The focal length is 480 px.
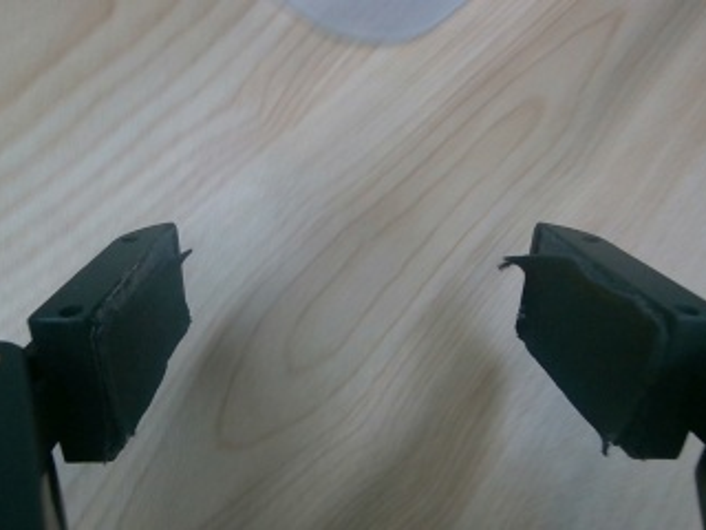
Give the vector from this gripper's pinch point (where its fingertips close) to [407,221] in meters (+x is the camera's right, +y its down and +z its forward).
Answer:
(0.016, -0.007, 0.017)

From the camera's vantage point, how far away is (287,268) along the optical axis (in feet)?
0.388

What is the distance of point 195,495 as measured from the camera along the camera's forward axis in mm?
98

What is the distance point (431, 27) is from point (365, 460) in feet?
0.419

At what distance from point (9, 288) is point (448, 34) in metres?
0.143

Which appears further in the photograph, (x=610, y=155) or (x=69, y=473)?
(x=610, y=155)

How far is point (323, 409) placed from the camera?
10.6 cm

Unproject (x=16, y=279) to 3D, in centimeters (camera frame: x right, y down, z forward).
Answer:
(-8.3, 0.4, 11.3)

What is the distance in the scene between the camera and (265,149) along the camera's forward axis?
0.131m

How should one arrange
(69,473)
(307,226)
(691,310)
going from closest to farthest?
(691,310) < (69,473) < (307,226)

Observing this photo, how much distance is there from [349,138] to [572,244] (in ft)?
0.226

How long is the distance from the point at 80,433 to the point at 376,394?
0.061m

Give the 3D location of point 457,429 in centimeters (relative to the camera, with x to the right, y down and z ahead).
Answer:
(2.3, 3.6, 10.7)

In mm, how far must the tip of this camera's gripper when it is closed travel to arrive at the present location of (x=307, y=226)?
19

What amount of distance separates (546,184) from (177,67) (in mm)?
111

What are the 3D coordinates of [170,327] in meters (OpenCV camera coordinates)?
(-0.036, 0.012, 0.093)

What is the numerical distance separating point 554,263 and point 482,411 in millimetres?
39

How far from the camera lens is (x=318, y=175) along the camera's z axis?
0.422 feet

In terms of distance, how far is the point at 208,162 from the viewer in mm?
128

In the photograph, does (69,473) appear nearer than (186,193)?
Yes

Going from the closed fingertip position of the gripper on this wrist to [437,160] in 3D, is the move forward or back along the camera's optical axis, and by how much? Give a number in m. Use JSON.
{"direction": "forward", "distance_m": 0.025}

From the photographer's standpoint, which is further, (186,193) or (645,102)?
(645,102)

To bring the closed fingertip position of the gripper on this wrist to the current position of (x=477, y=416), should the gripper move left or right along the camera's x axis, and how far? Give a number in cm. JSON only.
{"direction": "right", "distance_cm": 3.0}

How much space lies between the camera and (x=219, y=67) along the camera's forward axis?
0.140 m

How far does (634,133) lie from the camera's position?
5.55 inches

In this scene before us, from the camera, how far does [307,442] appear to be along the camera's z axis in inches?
4.08

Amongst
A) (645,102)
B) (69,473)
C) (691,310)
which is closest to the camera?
(691,310)
